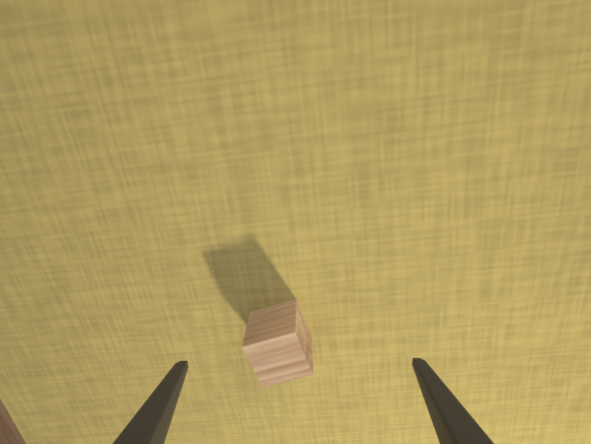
Lining the jaws up with the spot at pixel (x=271, y=60) requires a translation of 1.5 centimeters to the left and 10.5 centimeters up.
From the end effector fingertips to the block it is 9.8 centimeters.
The alignment correction needed for the spot at pixel (x=524, y=22) in the gripper's own frame is 11.9 centimeters to the right and 12.3 centimeters up.
The gripper's remaining advance to be level with the spot at pixel (x=271, y=60) is 11.5 centimeters.
The straight-line distance between the gripper tips and the spot at pixel (x=533, y=429) is 28.6 centimeters.
